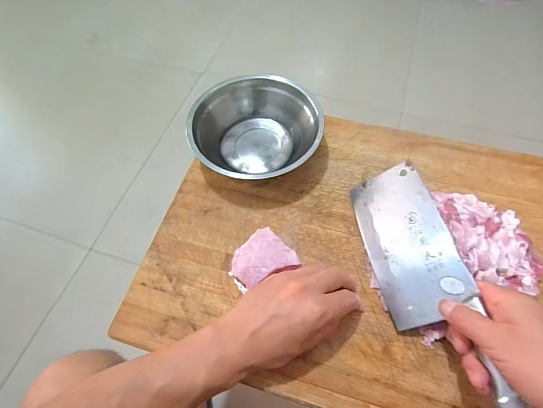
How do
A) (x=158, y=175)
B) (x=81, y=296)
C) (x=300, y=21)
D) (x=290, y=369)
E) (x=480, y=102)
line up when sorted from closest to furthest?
(x=290, y=369)
(x=81, y=296)
(x=158, y=175)
(x=480, y=102)
(x=300, y=21)

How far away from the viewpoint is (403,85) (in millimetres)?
1234

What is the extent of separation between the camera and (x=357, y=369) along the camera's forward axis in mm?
324

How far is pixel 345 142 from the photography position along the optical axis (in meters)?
0.470

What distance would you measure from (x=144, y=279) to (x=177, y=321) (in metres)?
0.070

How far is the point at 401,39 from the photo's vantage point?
1.397m

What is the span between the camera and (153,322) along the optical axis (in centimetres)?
34.7

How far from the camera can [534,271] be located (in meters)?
0.341

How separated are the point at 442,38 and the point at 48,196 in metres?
1.682

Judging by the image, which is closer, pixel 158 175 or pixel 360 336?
pixel 360 336

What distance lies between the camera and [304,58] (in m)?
1.252

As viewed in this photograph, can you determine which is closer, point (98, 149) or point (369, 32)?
point (98, 149)

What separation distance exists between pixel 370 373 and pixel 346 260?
0.406ft

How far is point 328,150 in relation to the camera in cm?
46.0

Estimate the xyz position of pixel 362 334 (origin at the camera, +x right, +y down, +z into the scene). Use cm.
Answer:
(10.2, 14.5, 34.0)

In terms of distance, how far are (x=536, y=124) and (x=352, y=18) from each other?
2.914ft

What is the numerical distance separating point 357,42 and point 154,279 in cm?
137.2

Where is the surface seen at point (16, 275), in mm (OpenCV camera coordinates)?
(-754, 212, 905)

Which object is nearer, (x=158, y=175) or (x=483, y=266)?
(x=483, y=266)

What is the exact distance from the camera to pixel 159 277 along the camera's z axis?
376mm

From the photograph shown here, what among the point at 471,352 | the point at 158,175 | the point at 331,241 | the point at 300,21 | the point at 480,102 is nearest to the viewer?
the point at 471,352

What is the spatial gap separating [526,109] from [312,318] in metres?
1.356

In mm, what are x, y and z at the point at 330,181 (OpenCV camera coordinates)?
(84, -32, 435)
